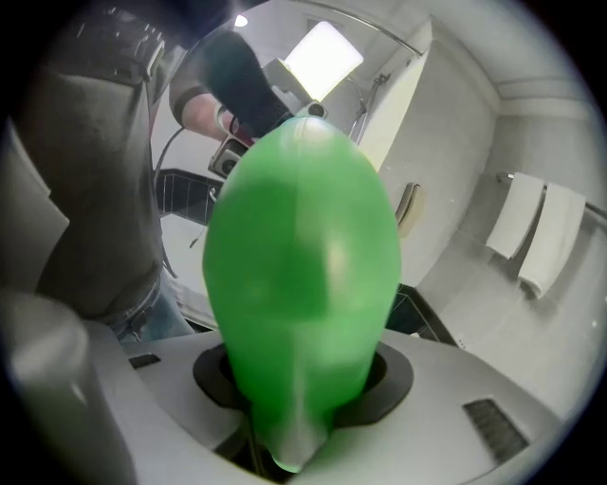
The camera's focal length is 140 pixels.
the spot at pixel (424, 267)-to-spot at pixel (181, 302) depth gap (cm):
16.0
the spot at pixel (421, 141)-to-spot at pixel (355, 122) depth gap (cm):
39.7
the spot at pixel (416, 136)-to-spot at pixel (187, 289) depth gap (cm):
48.2
